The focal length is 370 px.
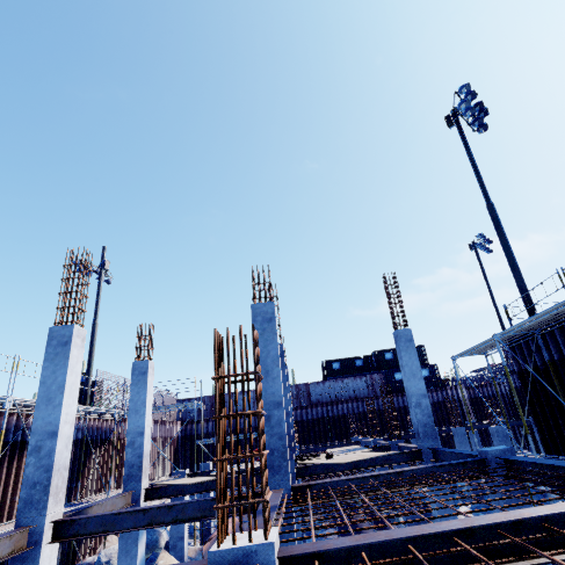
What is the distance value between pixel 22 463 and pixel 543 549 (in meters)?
18.6

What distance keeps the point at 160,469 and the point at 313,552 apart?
31093 mm

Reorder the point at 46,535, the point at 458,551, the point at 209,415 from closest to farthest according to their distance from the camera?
1. the point at 458,551
2. the point at 46,535
3. the point at 209,415

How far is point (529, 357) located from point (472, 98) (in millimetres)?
12236

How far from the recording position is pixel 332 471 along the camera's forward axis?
1299cm

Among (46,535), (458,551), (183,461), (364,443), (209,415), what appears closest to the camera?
(458,551)

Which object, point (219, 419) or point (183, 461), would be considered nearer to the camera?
point (219, 419)

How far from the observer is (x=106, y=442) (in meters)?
23.0

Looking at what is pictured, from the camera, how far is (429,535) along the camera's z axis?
143 inches

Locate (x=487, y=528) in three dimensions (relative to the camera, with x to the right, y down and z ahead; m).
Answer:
(2.07, 2.44, 3.76)

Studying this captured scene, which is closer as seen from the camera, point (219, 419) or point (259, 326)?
point (219, 419)

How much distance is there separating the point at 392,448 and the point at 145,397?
11123mm

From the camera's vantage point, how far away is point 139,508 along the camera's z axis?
8.40 m

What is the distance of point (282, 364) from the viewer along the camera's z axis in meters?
14.1

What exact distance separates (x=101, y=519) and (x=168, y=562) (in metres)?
2.40

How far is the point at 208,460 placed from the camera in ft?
118

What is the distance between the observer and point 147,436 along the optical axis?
13790 mm

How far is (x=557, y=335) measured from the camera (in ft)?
37.7

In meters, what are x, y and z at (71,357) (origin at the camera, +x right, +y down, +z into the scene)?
(-5.07, 1.78, 9.56)

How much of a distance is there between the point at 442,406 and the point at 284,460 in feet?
108

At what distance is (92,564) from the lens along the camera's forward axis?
19133 millimetres

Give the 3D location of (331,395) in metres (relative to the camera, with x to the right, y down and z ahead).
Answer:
(5.28, 11.65, 39.58)

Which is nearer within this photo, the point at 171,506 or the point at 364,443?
the point at 171,506
